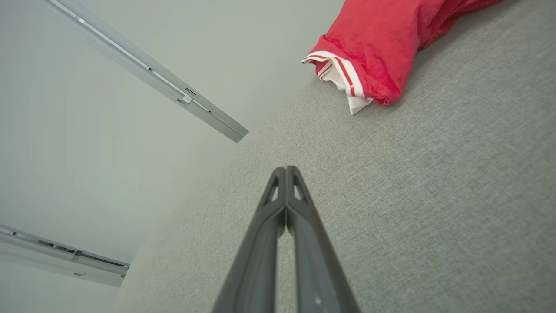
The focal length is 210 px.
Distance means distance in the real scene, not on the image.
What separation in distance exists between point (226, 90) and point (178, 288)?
599mm

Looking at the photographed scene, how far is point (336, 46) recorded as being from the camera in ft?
0.914

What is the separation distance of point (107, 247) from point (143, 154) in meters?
0.675

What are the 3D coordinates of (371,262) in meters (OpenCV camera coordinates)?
(0.066, 0.075, 0.149)

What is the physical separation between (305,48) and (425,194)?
66.3 cm

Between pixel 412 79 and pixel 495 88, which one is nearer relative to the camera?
pixel 495 88

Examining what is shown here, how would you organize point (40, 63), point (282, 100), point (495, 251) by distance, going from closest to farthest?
point (495, 251), point (282, 100), point (40, 63)

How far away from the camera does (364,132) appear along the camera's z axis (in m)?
0.211

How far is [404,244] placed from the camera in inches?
5.53

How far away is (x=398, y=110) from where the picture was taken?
0.196 meters

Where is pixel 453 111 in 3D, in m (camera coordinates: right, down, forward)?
(0.135, -0.033, 0.160)

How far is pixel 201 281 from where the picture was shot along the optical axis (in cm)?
27.5

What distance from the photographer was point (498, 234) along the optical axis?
11.0 centimetres

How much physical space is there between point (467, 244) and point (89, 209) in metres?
1.267

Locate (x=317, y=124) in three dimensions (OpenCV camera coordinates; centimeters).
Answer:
(5.2, -3.9, 27.4)

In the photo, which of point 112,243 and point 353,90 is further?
point 112,243

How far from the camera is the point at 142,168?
2.820 ft

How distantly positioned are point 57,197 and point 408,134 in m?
1.265

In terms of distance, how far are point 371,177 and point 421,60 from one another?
0.133 m

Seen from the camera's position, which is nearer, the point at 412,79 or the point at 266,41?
the point at 412,79

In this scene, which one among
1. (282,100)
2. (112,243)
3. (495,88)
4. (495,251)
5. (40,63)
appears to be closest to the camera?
(495,251)

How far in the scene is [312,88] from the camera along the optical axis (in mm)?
344

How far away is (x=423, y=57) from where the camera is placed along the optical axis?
0.208 m
